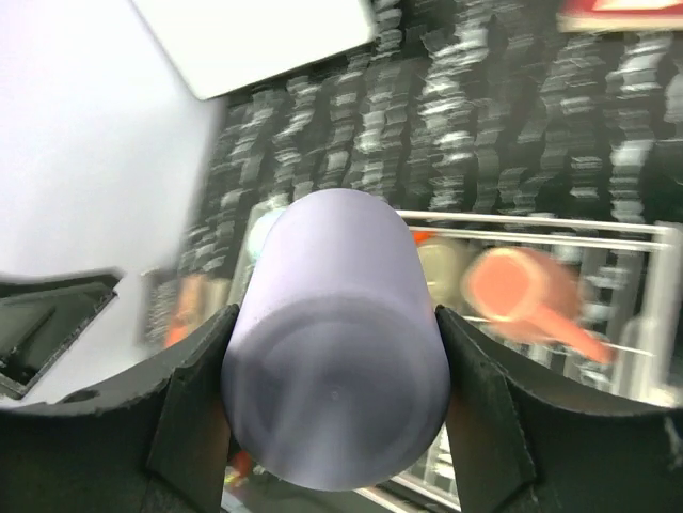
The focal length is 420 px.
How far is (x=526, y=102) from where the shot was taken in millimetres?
471

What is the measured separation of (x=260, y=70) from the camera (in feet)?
2.363

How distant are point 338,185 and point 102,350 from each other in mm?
543

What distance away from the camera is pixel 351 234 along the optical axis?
5.09 inches

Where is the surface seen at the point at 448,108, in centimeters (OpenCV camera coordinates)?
(13.1, -19.3, 52.8)

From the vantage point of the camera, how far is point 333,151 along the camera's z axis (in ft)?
2.057

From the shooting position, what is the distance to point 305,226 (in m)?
0.138

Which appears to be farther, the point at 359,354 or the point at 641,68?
the point at 641,68

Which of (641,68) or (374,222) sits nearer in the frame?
(374,222)

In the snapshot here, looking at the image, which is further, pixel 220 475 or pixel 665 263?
pixel 665 263

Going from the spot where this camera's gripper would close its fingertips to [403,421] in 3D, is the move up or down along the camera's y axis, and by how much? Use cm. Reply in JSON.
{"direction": "down", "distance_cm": 2.2}

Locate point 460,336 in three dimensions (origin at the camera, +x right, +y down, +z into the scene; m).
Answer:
(0.031, 0.020, 0.111)

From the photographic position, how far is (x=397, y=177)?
0.551 metres

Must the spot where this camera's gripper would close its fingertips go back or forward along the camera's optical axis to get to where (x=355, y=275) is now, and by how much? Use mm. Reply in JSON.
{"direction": "back", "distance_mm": 42}

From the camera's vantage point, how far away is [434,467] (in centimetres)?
44.4

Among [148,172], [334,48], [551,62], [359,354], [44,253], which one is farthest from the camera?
[148,172]

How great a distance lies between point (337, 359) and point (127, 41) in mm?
853

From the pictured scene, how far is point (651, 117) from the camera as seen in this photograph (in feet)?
1.302

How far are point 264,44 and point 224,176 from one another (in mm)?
238

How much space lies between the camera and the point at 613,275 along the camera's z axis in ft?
1.275

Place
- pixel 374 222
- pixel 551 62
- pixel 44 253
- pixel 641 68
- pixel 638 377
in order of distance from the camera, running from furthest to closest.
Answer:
pixel 44 253 → pixel 551 62 → pixel 641 68 → pixel 638 377 → pixel 374 222

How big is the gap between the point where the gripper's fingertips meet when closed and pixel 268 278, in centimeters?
4.0

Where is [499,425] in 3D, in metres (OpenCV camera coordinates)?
(0.030, 0.032, 0.081)

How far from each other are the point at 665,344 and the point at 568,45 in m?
0.327

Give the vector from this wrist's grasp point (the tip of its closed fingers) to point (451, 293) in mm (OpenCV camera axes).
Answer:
(100, 10, 238)

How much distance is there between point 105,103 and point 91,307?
0.572 metres

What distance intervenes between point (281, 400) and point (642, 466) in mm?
77
